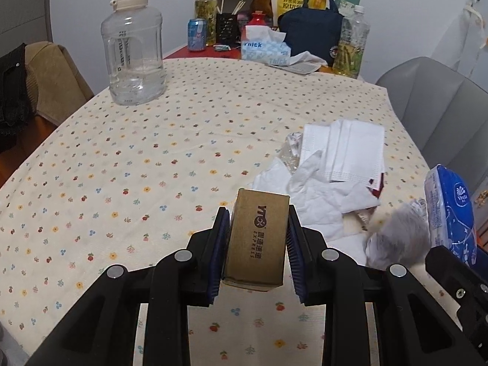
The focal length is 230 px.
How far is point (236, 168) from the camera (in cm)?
27.8
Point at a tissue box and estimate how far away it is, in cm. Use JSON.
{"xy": [264, 49], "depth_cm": 58.6}
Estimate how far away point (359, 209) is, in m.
0.203
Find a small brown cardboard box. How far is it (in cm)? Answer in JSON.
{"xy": [258, 236], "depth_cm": 9.8}
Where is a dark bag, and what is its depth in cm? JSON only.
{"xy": [311, 27], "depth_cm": 62.8}
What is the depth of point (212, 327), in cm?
13.5
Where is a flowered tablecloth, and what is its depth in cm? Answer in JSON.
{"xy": [143, 155], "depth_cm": 27.9}
